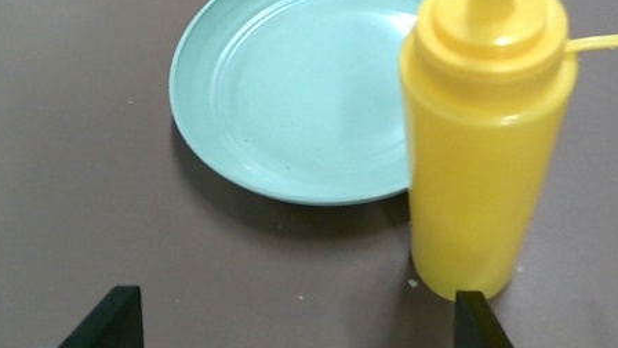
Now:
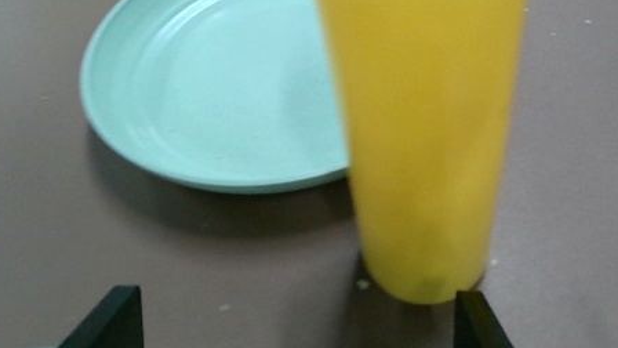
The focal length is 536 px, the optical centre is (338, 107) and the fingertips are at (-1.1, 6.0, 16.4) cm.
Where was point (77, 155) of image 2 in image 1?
[164, 156]
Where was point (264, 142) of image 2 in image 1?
[327, 155]
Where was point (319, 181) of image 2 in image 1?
[380, 198]
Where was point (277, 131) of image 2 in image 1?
[339, 145]
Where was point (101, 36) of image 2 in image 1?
[182, 50]
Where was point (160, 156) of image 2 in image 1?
[237, 164]
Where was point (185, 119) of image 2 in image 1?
[256, 129]
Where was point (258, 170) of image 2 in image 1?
[323, 181]
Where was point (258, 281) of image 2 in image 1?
[326, 276]
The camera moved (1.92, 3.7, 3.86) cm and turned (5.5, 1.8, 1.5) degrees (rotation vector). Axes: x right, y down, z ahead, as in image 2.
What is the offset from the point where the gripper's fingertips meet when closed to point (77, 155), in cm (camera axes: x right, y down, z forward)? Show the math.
Match in image 1: (164, 156)
Lens distortion: small
Without the rotation = (164, 156) rotated by (-5.5, -1.8, -1.5) degrees = (145, 214)
Shift in x = 145 - 77 = 68 px
Pixels from centre = 145 - 338 = -193 px
Depth = (focal length × move right - pixels from centre × move ahead) / shift = (536 × 1.92 - (-193) × 3.86) / 68 = (1029.12 - (-744.98)) / 68 = 1774.1 / 68 = 26.1 cm
Right of the camera ≈ -12.9 cm
Down from the camera ≈ 2.4 cm
Offset = (right, down, depth) - fingertips = (-12.9, 2.4, 26.1) - (-1.1, 6.0, 16.4) = (-11.8, -3.6, 9.7) cm
Would closing now pinch that exact spot? no
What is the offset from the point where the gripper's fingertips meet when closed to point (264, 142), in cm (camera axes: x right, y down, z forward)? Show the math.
Match in image 1: (327, 155)
Lens distortion: small
Without the rotation = (327, 155) rotated by (-5.5, -1.8, -1.5) degrees = (312, 208)
Shift in y = 208 - 142 = 66 px
Pixels from centre = 208 - 107 = 101 px
Depth = (focal length × move down - pixels from centre × move ahead) / shift = (536 × 3.7 - 101 × 3.86) / 66 = (1983.2 - 389.86) / 66 = 1593.34 / 66 = 24.1 cm
Right of the camera = (x - centre x) × depth / focal length = (264 - 338) × 24.1 / 536 = -3.3 cm
Down from the camera = (y - centre y) × depth / focal length = (142 - 107) × 24.1 / 536 = 1.6 cm
Offset = (right, down, depth) - fingertips = (-3.3, 1.6, 24.1) - (-1.1, 6.0, 16.4) = (-2.2, -4.4, 7.7) cm
Would closing now pinch that exact spot? no
